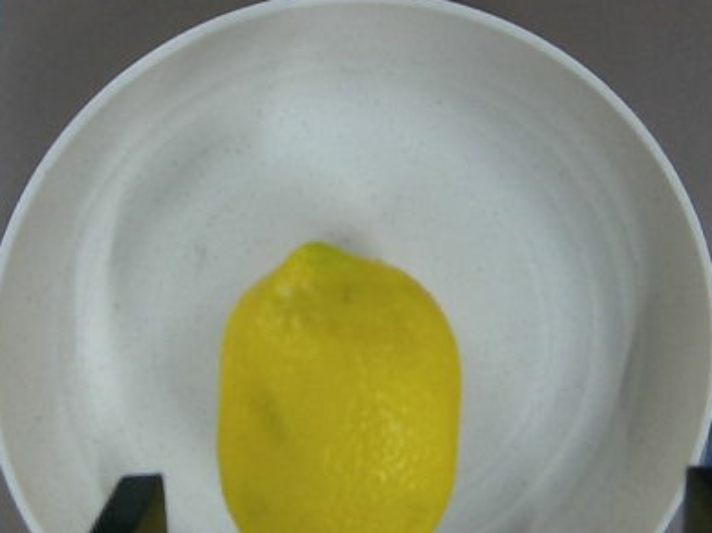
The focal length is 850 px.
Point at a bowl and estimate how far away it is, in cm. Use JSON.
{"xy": [403, 129], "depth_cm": 24.3}
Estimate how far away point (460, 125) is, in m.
0.24
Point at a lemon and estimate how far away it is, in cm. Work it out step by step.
Pixel: (339, 370)
Endpoints: (220, 413), (456, 424)
Size in the image = sqrt((456 - 220)**2 + (424 - 413)**2) = 236 px
Real size ~ 5.5 cm
Depth = focal length * real size / size in the image = 850 * 5.5 / 236 = 19.8 cm
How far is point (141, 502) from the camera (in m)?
0.13
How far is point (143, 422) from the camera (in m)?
0.25
